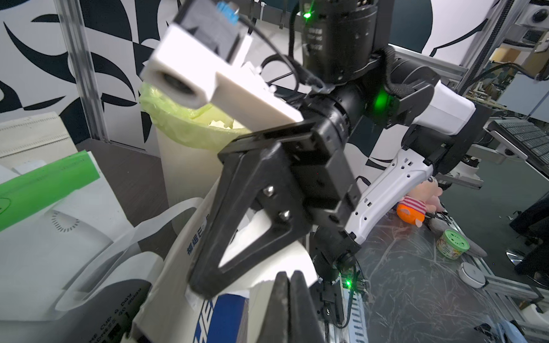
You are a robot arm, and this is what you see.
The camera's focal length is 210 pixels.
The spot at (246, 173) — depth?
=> ~12.7 centimeters
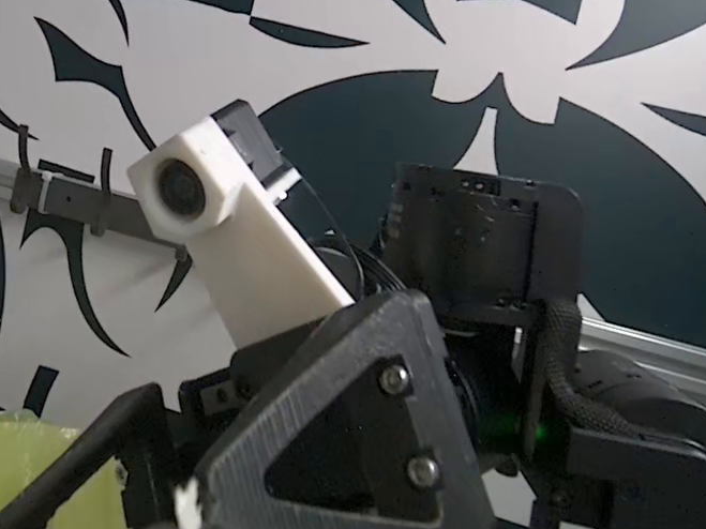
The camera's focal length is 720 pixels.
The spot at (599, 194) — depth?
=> ~63.8 centimeters
